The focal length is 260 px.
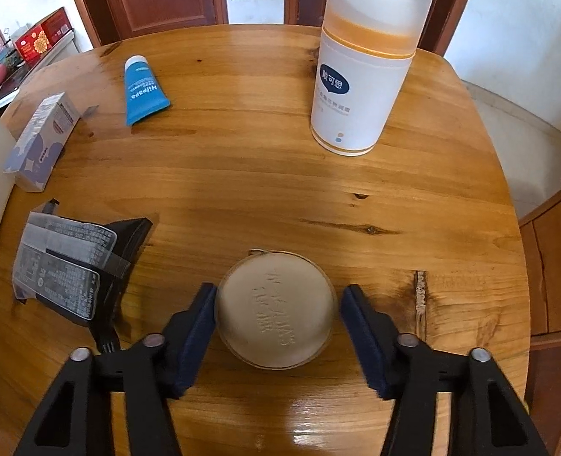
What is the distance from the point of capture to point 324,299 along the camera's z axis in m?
0.108

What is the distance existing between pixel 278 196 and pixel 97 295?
0.107m

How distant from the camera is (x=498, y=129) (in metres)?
1.120

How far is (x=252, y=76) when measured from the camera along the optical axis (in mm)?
188

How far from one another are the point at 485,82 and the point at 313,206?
6.070ft

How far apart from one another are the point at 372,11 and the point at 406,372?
0.128 metres

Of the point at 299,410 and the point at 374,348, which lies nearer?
the point at 374,348

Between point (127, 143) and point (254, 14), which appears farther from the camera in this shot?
point (254, 14)

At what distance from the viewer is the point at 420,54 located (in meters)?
0.220

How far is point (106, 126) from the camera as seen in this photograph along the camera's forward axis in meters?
0.170

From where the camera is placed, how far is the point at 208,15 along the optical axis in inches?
44.15

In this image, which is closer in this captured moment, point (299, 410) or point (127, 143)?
point (299, 410)

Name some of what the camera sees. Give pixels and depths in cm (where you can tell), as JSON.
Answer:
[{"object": "wooden table", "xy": [260, 188], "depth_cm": 14.7}, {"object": "cabinet", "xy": [555, 269]}, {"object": "tall white-and-orange bottle", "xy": [363, 59], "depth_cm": 9.3}, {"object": "round beige zip case", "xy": [276, 309], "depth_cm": 10.5}]

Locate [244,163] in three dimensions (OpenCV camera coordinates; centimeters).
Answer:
(-2.1, -3.9, 15.3)

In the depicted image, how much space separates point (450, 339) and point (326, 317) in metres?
0.078

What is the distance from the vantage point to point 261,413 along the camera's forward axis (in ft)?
0.333

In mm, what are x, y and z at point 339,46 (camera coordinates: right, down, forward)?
(26, -79, 92)

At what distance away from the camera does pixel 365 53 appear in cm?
8.9
